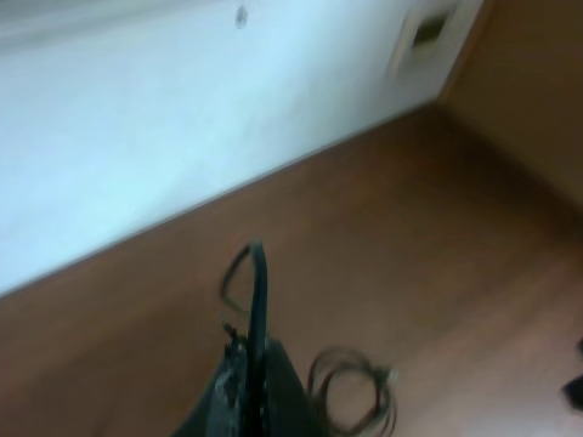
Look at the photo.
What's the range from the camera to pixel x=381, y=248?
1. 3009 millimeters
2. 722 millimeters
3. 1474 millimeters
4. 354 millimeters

2.

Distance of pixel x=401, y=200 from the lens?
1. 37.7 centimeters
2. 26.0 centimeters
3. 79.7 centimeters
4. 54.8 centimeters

3.

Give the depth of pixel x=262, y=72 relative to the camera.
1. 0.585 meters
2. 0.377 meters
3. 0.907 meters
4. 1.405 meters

1.

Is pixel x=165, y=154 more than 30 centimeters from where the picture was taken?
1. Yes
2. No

1.

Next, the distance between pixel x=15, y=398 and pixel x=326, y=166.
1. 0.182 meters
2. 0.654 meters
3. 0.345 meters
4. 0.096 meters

2.

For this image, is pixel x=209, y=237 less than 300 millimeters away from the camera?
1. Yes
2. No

2.

